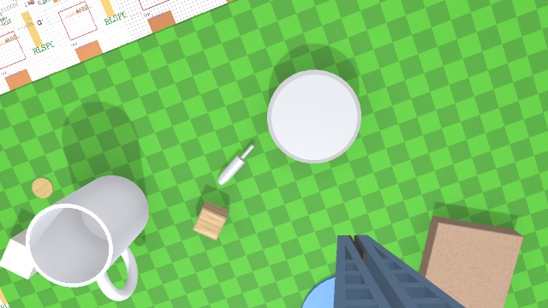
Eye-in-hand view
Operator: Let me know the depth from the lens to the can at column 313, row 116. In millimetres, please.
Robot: 415 millimetres
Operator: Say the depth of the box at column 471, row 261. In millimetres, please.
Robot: 449 millimetres
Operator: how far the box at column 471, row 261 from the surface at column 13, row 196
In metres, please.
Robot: 0.463 metres
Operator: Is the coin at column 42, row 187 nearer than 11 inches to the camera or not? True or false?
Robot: false
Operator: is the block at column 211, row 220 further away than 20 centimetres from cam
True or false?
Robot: true
